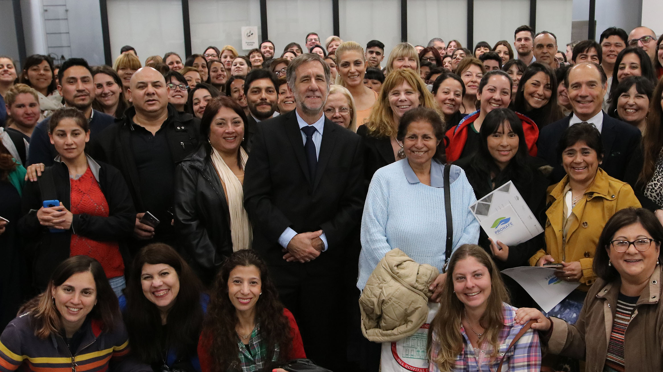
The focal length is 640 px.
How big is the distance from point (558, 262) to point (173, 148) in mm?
2211

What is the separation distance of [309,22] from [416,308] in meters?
9.30

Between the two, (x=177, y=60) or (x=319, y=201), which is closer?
(x=319, y=201)

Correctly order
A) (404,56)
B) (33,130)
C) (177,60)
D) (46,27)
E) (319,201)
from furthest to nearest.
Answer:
(46,27) > (177,60) > (404,56) > (33,130) > (319,201)

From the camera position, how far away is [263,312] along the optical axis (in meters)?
2.96

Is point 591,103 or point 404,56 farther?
point 404,56

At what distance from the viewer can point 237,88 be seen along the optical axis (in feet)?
17.7

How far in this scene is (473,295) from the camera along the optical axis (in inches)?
104

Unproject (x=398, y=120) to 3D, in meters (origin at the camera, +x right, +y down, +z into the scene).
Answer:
(0.40, -0.40, 3.85)

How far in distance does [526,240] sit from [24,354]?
2332 millimetres

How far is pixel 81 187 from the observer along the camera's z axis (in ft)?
11.6

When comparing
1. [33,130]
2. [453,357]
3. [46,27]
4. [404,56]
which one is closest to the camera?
[453,357]

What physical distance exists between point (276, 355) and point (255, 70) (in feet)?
7.45

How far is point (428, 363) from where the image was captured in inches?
112

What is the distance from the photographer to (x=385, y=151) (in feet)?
12.0

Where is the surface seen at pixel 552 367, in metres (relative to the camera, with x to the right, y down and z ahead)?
(1.08, 0.89, 3.04)

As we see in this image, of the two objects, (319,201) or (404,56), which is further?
(404,56)

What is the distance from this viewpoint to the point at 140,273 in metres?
3.09

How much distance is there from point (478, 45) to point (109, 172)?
678cm

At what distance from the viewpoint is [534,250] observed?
10.2 ft

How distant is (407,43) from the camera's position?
5634mm

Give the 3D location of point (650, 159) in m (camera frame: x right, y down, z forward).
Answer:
(1.64, -0.14, 3.20)

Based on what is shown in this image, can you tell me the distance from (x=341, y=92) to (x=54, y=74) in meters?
3.33
